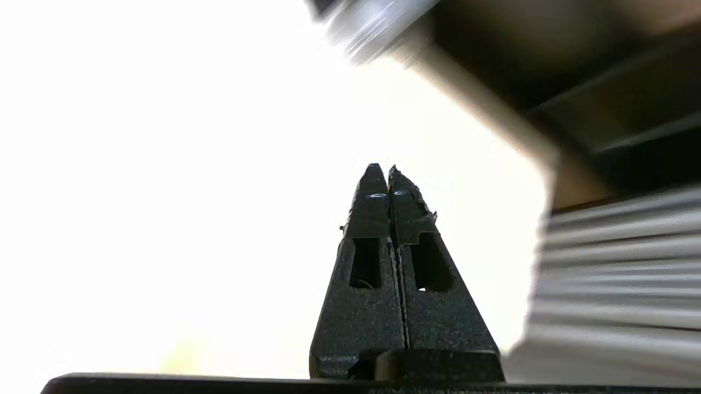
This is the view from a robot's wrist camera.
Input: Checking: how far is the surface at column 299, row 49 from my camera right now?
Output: 399 mm
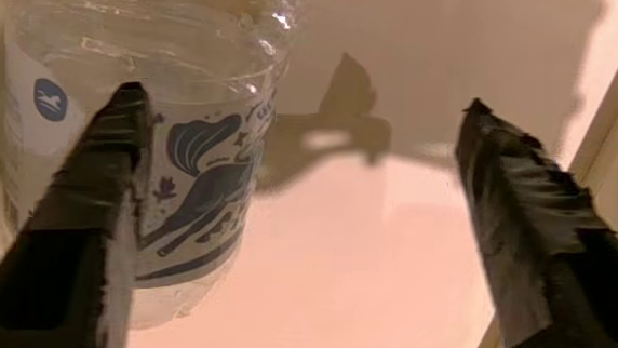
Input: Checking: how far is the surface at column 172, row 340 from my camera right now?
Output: 294 mm
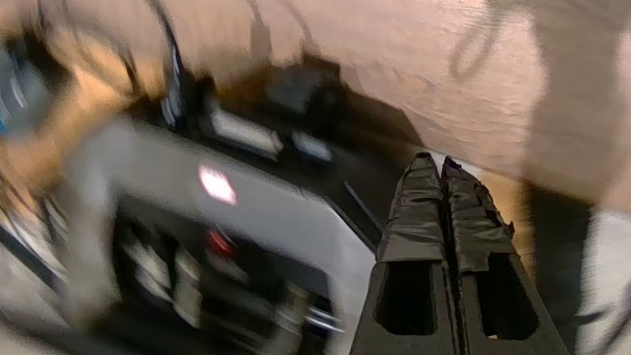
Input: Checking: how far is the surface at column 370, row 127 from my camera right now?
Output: 709 mm
